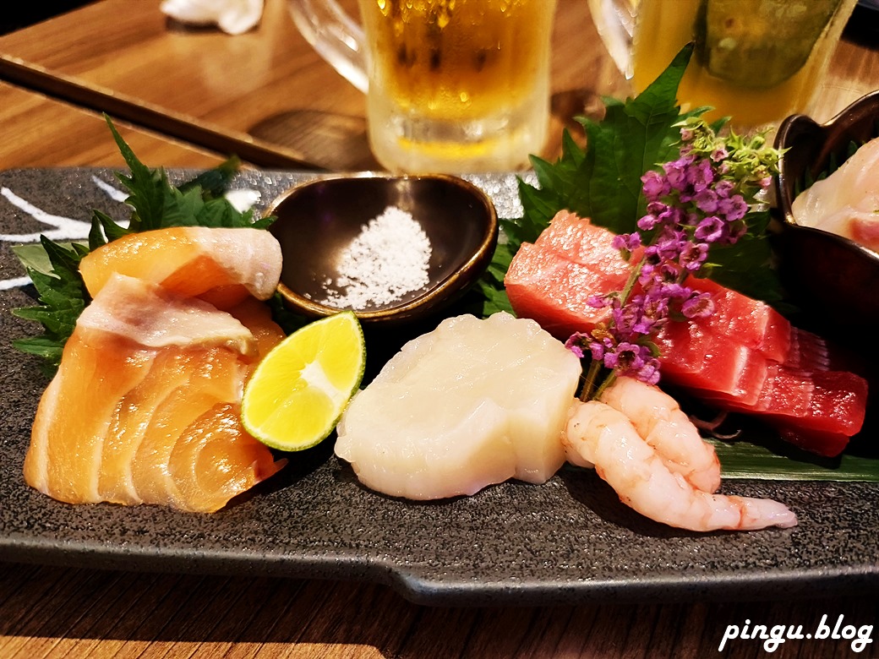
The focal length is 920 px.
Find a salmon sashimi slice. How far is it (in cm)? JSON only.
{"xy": [150, 402], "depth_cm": 26.1}
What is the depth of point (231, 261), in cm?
27.8
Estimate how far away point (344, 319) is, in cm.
27.5
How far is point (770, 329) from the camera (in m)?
0.269
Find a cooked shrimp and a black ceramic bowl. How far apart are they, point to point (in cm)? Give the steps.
Cooked shrimp: pixel (656, 476), depth ≈ 23.7 cm
Black ceramic bowl: pixel (346, 218), depth ≈ 33.4 cm
Difference in the image plane ≈ 11.8 cm
Depth difference = 33.4 − 23.7 = 9.7 cm
Straight-line distance = √(difference in the image plane² + depth difference²) = √(11.8² + 9.7²) = 15.3 cm
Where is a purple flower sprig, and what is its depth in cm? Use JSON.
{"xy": [676, 247], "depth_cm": 25.7}
